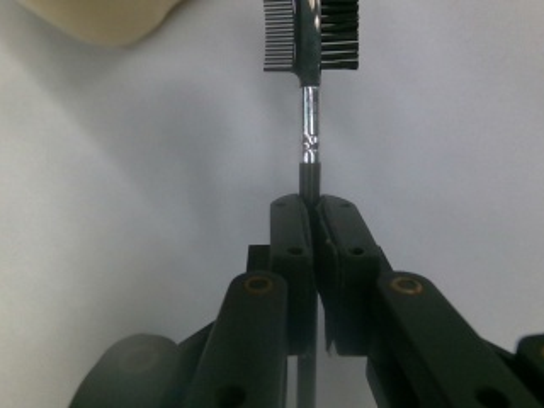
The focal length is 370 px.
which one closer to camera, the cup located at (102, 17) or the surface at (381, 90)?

cup located at (102, 17)

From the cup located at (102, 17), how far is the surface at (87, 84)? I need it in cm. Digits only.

3.1

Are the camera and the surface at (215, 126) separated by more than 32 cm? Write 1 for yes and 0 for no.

0

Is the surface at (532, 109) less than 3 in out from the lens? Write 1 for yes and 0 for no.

0

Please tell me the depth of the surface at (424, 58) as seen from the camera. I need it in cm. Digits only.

12.9

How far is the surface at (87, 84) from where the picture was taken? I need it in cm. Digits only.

13.2

